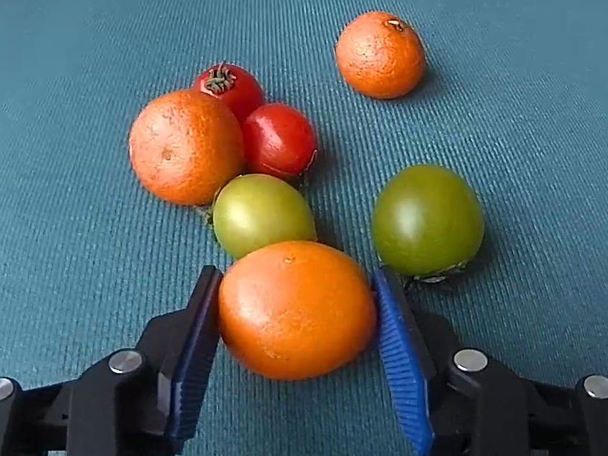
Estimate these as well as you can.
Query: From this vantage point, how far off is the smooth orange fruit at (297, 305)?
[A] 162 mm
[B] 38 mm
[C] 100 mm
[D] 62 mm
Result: [C]
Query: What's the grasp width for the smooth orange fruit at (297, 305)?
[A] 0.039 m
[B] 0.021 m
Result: [A]
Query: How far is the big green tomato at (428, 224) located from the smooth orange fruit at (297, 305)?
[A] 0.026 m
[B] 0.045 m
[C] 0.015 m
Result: [B]
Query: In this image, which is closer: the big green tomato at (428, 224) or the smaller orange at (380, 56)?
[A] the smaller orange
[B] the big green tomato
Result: [B]
